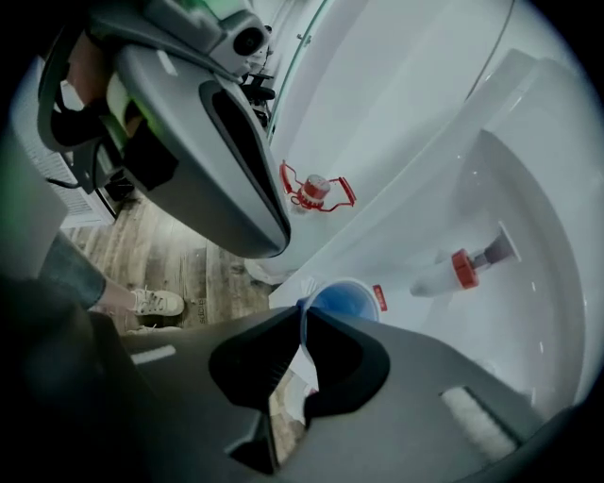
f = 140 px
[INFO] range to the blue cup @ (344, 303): 5.3 in.
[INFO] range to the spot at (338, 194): 14.3 in.
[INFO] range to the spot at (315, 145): 19.0 in.
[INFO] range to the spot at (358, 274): 7.5 in.
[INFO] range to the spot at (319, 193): 12.7 in.
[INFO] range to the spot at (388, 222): 5.2 in.
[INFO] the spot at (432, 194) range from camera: 3.6 in.
